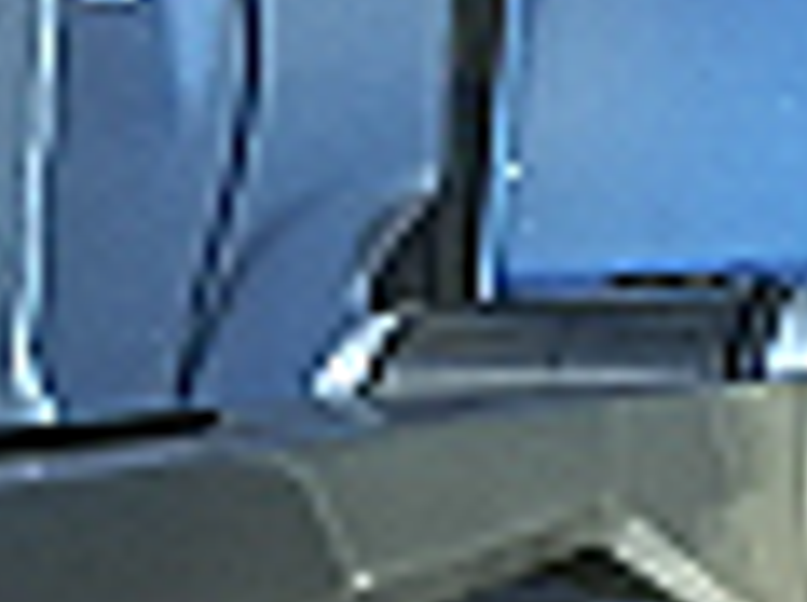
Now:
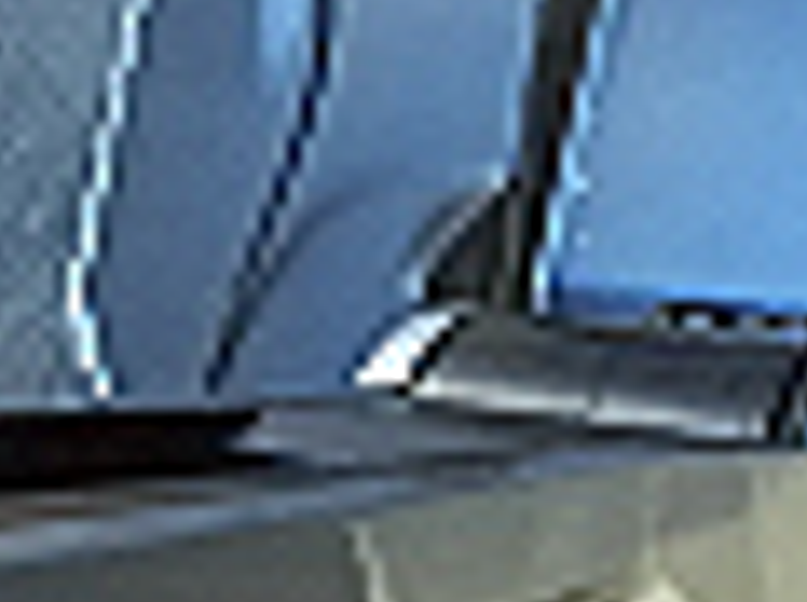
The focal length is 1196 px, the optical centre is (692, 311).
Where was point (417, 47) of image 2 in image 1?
[334, 64]
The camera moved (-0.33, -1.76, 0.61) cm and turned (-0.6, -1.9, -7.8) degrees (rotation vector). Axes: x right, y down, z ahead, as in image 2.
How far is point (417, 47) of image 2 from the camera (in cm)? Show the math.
Same point in image 1: (334, 64)
Lens distortion: small
Without the rotation = (334, 64) rotated by (0.6, 1.9, 7.8) degrees = (413, 10)
Shift in y = 10 - 47 = -37 px
Pixels from centre = 10 - 311 = -301 px
Depth = (focal length × move down - pixels from centre × move ahead) / shift = (1196 × (-1.76) - (-301) × 0.61) / (-37) = (-2104.96 - (-183.61)) / (-37) = -1921.35 / (-37) = 51.9 cm
